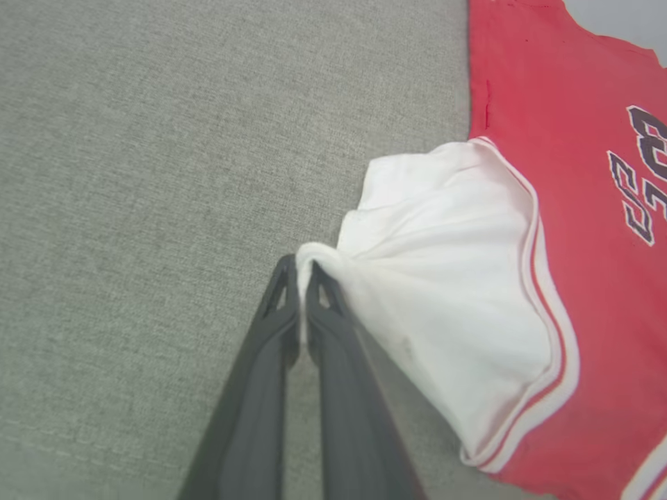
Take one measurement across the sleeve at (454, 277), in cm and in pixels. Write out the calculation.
Physical span ≈ 11.8 cm
Opposite edges: (362, 188), (555, 375)
Apparent span = √((555 - 362)² + (375 - 188)²) = 269 px
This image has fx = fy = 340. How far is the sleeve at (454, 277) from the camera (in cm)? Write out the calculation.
Depth = focal length · physical span / apparent span = 340 · 11.8 / 269 = 14.9 cm
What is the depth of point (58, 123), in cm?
15.0
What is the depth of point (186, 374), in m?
0.126
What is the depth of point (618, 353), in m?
0.159
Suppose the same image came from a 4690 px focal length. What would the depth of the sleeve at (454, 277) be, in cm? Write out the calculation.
Depth = focal length · physical span / apparent span = 4690 · 11.8 / 269 = 205.7 cm
